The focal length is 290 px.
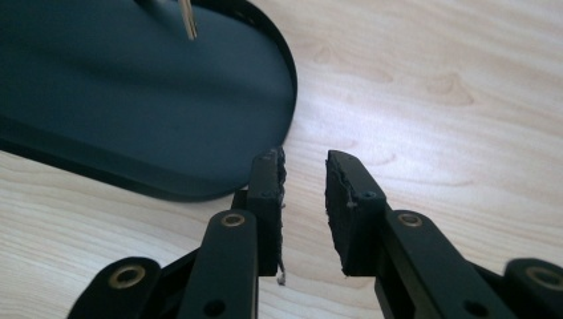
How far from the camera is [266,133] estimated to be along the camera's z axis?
22.3cm

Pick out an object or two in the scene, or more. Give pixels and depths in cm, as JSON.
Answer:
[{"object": "black oval tray", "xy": [133, 100], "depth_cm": 22.3}]

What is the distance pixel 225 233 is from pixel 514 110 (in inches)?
10.19

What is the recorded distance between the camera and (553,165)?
0.741 feet

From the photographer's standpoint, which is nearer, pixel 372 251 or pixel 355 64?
pixel 372 251

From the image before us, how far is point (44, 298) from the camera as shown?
224 millimetres

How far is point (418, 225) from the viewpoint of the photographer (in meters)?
0.070

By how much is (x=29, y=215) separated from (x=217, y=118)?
0.167 metres

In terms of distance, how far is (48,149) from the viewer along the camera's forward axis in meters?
0.223

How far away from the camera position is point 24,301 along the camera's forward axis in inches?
8.83

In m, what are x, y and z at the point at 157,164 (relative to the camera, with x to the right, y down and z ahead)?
(-0.095, 0.004, 0.222)

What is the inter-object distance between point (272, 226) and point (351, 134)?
162mm

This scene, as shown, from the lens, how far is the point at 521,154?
226 millimetres

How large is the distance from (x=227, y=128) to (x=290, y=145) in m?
0.050

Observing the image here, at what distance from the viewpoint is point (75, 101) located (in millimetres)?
222

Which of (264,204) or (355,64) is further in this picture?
(355,64)

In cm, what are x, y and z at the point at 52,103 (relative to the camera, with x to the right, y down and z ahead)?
(-17.7, -4.4, 22.2)

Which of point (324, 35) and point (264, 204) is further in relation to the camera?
point (324, 35)
